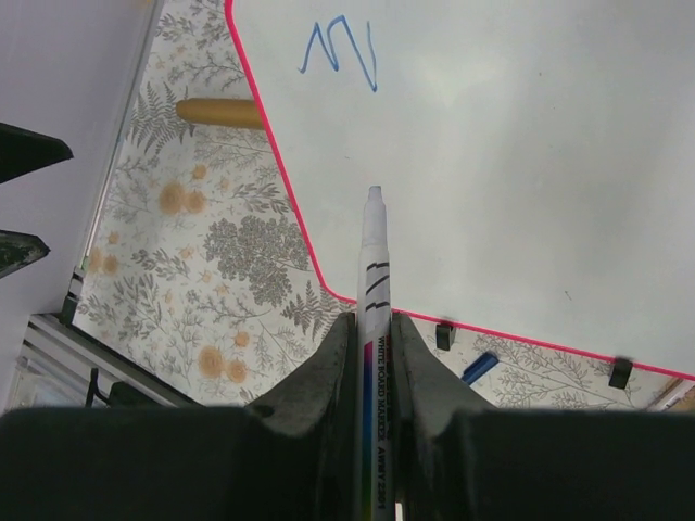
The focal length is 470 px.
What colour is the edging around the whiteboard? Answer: The edging is bright pink.
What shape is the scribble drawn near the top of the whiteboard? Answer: It is a zigzag line.
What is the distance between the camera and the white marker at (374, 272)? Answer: 14.4 centimeters
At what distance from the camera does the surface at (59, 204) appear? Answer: 73.1 centimeters
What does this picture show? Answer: A dark gripper holds a marker upright over a whiteboard with a blue scribble on it, lying on a floral-patterned surface.
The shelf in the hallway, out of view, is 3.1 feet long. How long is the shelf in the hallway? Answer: 3.1 feet
